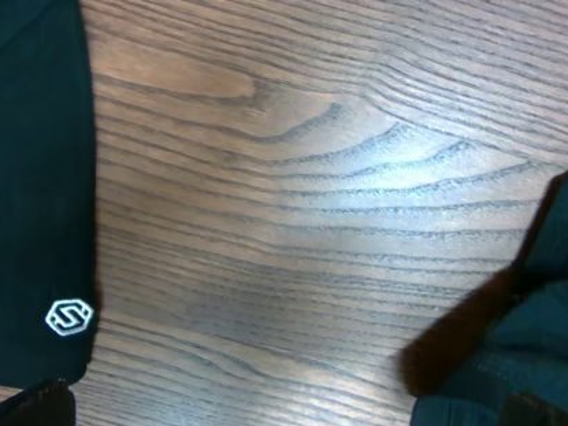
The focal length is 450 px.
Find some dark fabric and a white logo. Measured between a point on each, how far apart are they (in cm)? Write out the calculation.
Dark fabric: pixel (11, 136), depth ~ 19.8 cm
White logo: pixel (70, 315), depth ~ 20.2 cm
Offset across the image ~ 8.5 cm
Depth offset = 20.2 - 19.8 = 0.4 cm
Distance = sqrt(offset across the image**2 + depth offset**2) = sqrt(8.5**2 + 0.4**2) = 8.5 cm
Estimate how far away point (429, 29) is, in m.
0.197
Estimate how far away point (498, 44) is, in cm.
19.9
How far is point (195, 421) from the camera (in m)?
0.226
